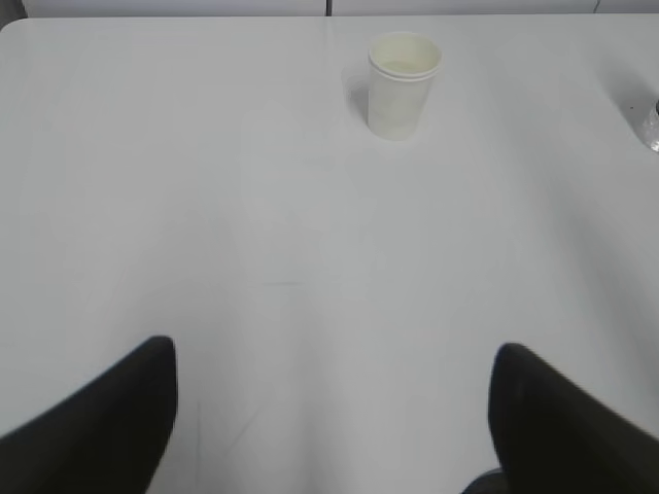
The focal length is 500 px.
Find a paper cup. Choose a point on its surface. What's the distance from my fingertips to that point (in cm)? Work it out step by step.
Where the fingertips would meet: at (339, 363), depth ≈ 12.0 cm
Paper cup: at (404, 59), depth ≈ 51.6 cm
Forward = object depth − fingertip depth = 51.6 − 12.0 = 39.6 cm
Right of the fingertips ≈ 7.3 cm
Down from the fingertips ≈ -20.5 cm
Distance = √(forward² + right² + down²) = √(39.6² + 7.3² + (-20.5)²) = 45.2 cm
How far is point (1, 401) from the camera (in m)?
0.337
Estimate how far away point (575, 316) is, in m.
0.400
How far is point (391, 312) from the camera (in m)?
0.395
